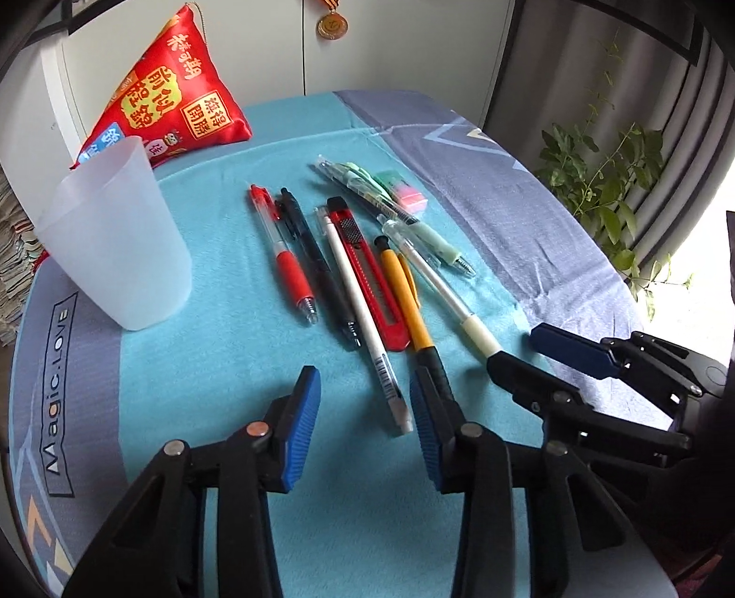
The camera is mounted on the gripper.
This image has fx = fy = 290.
Seen from the camera, the spot at [214, 181] lies at a depth of 221 mm.
Seen from the camera, the spot at [217, 247] lies at a depth of 179 mm.
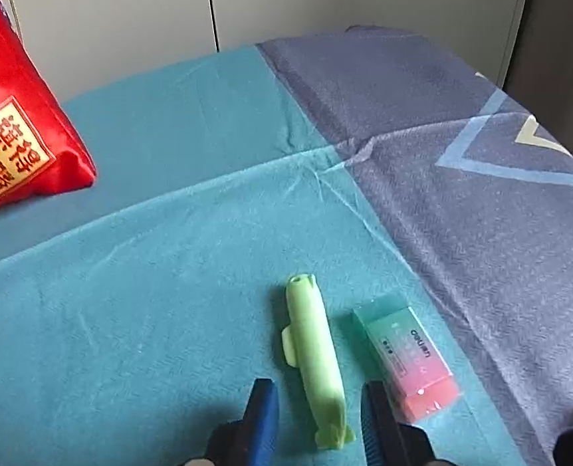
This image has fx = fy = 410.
Seen from the camera, the spot at [296, 18] lies at a depth of 515 mm.
Seen from the camera, the spot at [256, 324] lies at a depth of 155 mm.
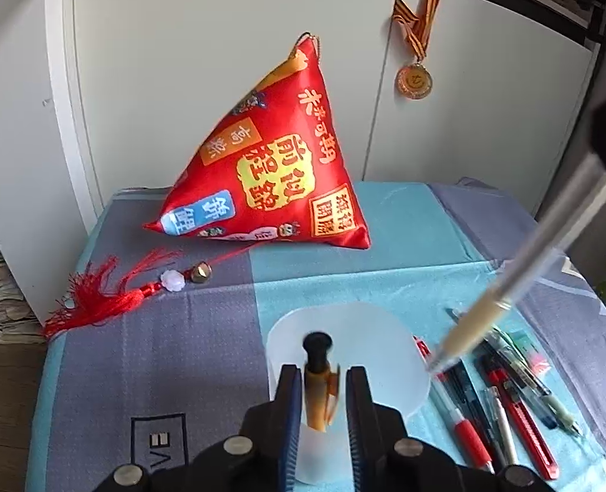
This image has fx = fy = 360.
Seen from the camera, the spot at [570, 252] lies at a depth of 777 mm.
Seen from the camera, the spot at [531, 70] lies at a depth of 586 mm.
